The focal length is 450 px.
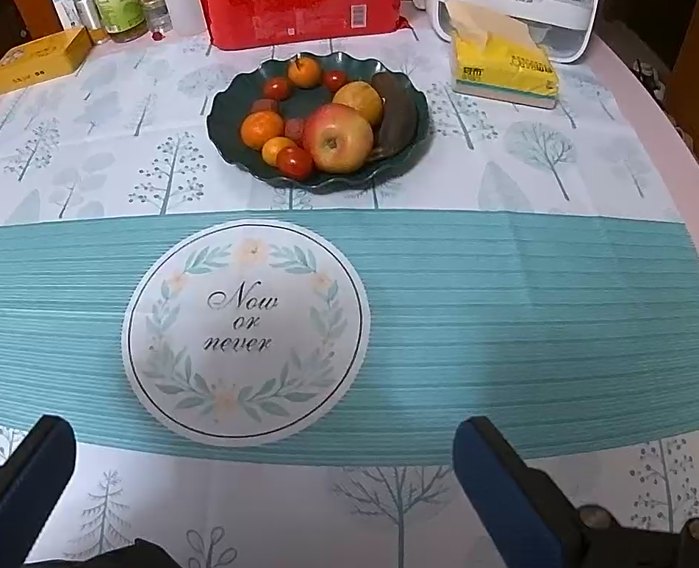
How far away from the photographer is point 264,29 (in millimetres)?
563

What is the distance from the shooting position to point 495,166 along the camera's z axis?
45.7 centimetres

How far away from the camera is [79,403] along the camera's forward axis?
0.31 m

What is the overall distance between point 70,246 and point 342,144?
0.957 feet

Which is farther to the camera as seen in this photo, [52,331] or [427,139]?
[427,139]

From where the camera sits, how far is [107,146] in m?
0.48

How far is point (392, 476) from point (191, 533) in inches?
5.76

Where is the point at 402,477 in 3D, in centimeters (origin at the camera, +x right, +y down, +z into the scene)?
(4.1, 13.4, 29.4)

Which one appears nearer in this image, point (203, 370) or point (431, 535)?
point (431, 535)

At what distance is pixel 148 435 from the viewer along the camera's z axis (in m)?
0.30

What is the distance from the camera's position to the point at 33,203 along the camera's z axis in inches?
16.86

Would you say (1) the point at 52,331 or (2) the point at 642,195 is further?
(2) the point at 642,195

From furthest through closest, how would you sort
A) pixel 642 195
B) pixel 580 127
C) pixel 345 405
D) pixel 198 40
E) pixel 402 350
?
pixel 198 40
pixel 580 127
pixel 642 195
pixel 402 350
pixel 345 405

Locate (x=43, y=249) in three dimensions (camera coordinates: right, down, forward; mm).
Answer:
(-319, -38, 392)

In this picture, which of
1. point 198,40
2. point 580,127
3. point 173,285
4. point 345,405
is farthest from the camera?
point 198,40

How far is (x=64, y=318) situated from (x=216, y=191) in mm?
196

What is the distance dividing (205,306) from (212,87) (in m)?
0.34

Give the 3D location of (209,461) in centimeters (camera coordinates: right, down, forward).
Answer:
(-9.7, 12.9, 29.5)

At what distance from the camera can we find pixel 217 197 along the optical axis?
0.43m

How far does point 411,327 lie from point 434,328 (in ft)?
0.06

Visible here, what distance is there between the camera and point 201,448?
299mm

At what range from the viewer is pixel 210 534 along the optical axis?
0.27m

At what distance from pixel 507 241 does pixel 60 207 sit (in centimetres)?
47.3
